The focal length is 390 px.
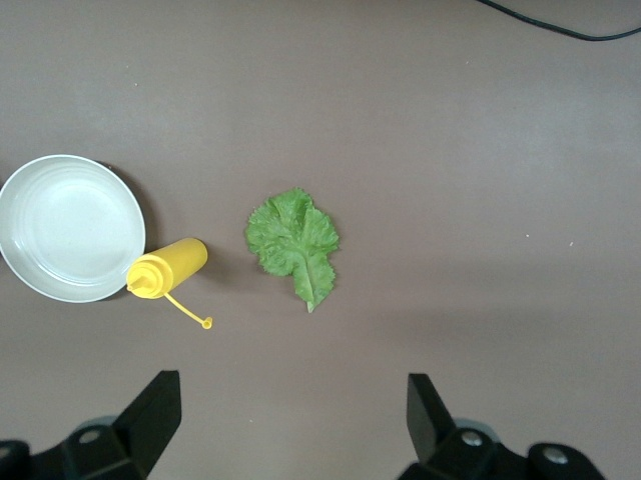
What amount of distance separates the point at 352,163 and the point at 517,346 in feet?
1.190

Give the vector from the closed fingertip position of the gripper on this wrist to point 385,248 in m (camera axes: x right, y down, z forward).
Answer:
(0.098, -0.050, 0.379)

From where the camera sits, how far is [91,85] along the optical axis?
504 millimetres

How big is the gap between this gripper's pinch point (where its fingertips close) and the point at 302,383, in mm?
440

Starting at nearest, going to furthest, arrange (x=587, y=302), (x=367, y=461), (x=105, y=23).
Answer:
(x=105, y=23) < (x=587, y=302) < (x=367, y=461)

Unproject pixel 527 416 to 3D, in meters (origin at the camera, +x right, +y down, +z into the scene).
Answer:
(0.313, 0.268, 0.588)

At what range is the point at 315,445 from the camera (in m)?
0.595

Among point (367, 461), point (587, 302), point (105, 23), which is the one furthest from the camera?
point (367, 461)

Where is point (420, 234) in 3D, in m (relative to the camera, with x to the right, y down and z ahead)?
(0.135, -0.010, 0.540)

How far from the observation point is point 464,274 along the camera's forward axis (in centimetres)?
55.0

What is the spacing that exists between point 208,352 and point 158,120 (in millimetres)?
333

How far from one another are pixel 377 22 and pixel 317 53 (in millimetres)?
85

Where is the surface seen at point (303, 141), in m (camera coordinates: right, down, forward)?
(-0.025, -0.134, 0.518)

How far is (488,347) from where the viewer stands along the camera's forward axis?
1.866 ft

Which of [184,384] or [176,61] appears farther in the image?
[184,384]

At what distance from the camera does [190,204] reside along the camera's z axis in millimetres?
531

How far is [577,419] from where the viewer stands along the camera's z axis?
590mm

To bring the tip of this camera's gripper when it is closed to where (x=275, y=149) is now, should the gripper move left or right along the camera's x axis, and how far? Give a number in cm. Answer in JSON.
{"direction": "left", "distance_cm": 5.2}

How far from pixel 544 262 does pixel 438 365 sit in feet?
0.698

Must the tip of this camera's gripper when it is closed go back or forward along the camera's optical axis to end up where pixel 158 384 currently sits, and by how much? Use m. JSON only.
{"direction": "back", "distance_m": 0.028}

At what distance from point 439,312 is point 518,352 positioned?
0.137 m

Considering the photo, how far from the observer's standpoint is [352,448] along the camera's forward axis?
596mm

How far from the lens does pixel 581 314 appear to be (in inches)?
22.11

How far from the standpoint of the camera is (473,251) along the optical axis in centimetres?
54.4

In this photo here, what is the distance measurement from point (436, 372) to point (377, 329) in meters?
0.113

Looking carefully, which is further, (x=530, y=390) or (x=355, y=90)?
(x=530, y=390)
